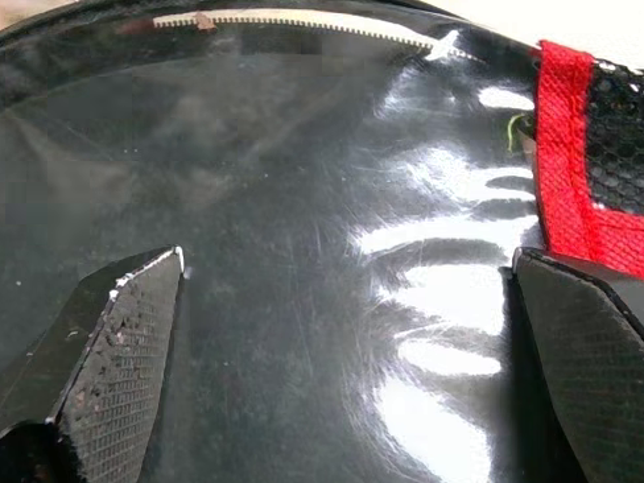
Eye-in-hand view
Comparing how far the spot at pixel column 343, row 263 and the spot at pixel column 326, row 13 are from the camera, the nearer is the spot at pixel column 343, row 263.
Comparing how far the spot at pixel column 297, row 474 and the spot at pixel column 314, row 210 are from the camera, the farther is the spot at pixel column 314, row 210.
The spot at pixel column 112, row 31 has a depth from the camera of 137 mm.
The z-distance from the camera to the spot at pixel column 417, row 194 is 119 mm.
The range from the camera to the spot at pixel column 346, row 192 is 119 mm.
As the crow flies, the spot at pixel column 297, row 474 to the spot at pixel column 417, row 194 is 64 mm.
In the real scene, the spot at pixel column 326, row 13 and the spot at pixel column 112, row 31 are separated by 58 mm, point to point.
